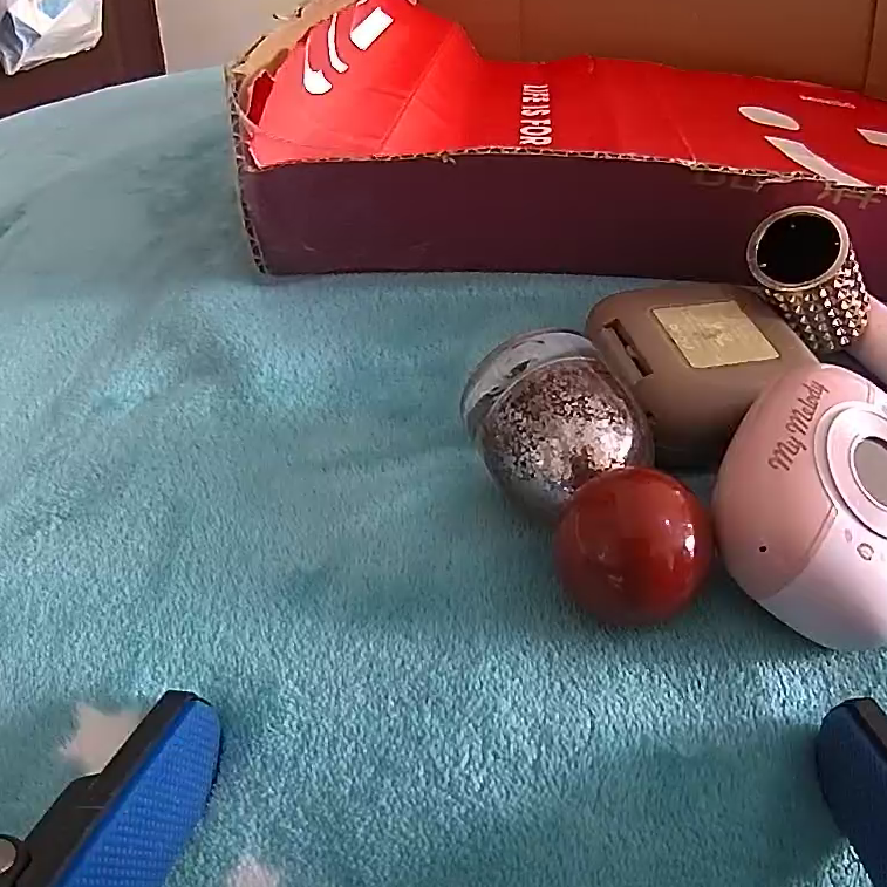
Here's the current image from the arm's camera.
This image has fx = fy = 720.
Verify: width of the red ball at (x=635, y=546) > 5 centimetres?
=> No.
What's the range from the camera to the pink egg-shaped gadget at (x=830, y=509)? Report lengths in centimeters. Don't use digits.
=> Eleven centimetres.
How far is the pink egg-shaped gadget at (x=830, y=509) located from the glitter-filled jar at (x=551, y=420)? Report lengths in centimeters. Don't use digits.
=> Five centimetres.
